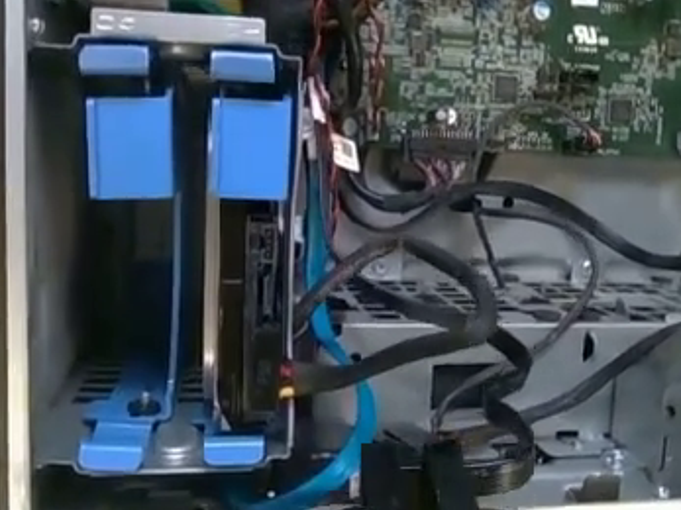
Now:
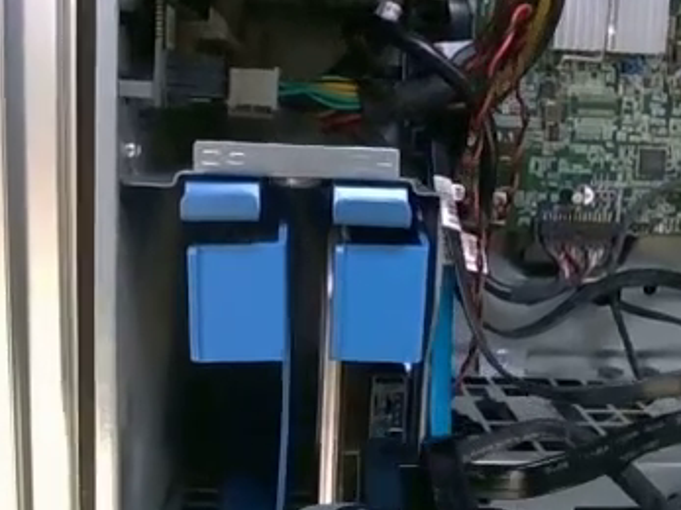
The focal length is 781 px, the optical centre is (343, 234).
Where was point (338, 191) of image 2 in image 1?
[215, 53]
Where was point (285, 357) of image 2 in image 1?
[172, 198]
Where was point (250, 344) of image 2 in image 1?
[142, 184]
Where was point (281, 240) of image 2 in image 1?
[167, 97]
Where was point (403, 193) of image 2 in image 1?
[269, 55]
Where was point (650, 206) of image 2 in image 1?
[505, 126]
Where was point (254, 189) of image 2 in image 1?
[143, 50]
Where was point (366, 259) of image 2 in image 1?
[239, 111]
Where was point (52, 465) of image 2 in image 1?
out of view
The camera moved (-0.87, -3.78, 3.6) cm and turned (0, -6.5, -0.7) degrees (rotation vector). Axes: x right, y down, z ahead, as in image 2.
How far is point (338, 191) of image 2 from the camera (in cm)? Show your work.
Match in image 1: (215, 53)
Lens distortion: small
Corrected for the turn = (215, 53) rotated by (0, 6.5, 0.7) degrees = (307, 54)
Shift in y = 54 - 191 = -137 px
Pixels from centre = 54 - 234 = -180 px
Depth = (focal length * move down - pixels from centre * move ahead) / shift = (781 * (-3.78) - (-180) * 3.6) / (-137) = (-2952.18 - (-648)) / (-137) = -2304.18 / (-137) = 16.8 cm
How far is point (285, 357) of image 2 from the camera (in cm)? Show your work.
Match in image 1: (172, 198)
Lens distortion: small
Corrected for the turn = (172, 198) rotated by (0, 6.5, 0.7) degrees = (263, 197)
Shift in y = 197 - 357 = -160 px
Pixels from centre = 197 - 234 = -37 px
Depth = (focal length * move down - pixels from centre * move ahead) / shift = (781 * (-3.78) - (-37) * 3.6) / (-160) = (-2952.18 - (-133.2)) / (-160) = -2818.98 / (-160) = 17.6 cm
